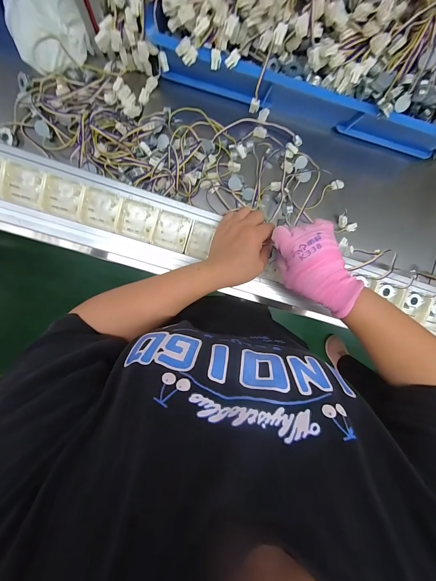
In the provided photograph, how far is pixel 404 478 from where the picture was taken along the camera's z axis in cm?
19.4

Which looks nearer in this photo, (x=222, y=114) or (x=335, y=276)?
(x=335, y=276)

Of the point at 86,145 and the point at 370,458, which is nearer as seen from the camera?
the point at 370,458

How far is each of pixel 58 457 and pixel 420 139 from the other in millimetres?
785

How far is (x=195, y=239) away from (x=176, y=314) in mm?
123

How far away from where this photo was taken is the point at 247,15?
1.229 ft

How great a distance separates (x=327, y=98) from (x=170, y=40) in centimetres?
28.1

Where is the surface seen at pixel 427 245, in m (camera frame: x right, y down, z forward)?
(0.500, -0.108, 0.614)

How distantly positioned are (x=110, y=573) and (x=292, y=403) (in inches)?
6.43

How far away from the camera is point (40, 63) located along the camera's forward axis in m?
0.442

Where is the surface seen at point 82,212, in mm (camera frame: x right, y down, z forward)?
(-187, -107, 355)

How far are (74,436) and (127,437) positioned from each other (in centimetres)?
3.3

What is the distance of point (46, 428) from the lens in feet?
0.562

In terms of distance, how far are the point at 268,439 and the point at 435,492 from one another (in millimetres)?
122

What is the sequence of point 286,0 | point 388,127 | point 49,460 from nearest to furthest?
1. point 49,460
2. point 286,0
3. point 388,127

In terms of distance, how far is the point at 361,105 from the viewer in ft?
1.476

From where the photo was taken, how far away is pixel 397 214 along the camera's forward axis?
64.8cm

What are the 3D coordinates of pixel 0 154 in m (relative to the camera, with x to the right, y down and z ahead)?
(-0.279, -0.175, 0.331)

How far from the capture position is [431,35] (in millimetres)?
392

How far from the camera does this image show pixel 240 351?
10.42 inches

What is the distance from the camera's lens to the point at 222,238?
1.147 ft

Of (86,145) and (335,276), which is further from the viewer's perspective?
(86,145)

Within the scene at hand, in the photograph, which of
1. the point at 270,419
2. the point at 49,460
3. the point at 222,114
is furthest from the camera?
the point at 222,114
